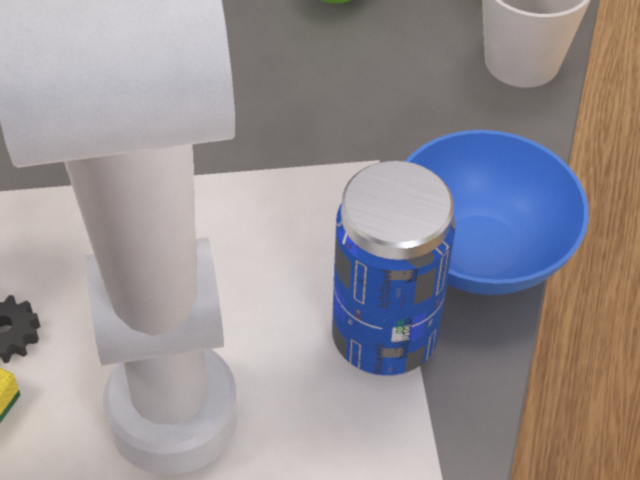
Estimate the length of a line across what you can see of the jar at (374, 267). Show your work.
Physical size ~ 6.8 cm
Edges: (334, 266), (448, 270)
Apparent size = sqrt((448 - 334)**2 + (270 - 266)**2) = 114 px
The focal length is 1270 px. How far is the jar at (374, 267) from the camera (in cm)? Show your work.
Distance from the camera = focal length * physical size / apparent size = 1270 * 6.8 / 114 = 75.8 cm
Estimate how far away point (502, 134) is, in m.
0.882
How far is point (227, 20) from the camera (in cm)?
102.1
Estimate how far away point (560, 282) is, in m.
1.955
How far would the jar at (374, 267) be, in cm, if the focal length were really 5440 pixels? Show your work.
Distance from the camera = focal length * physical size / apparent size = 5440 * 6.8 / 114 = 324.5 cm
